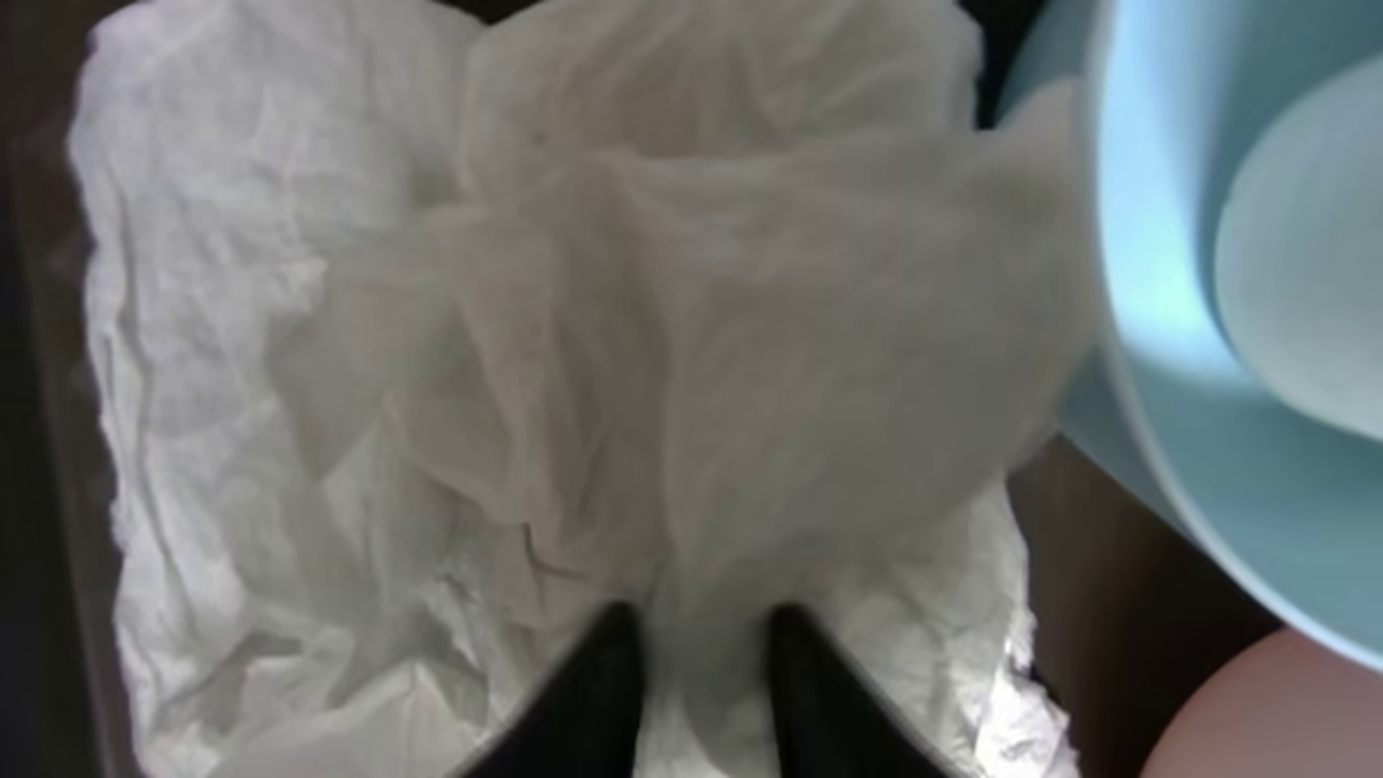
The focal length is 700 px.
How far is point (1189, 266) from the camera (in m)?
0.113
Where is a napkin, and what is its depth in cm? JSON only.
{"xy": [562, 370], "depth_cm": 9.6}
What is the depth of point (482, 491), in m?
0.101
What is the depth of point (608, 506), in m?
0.097
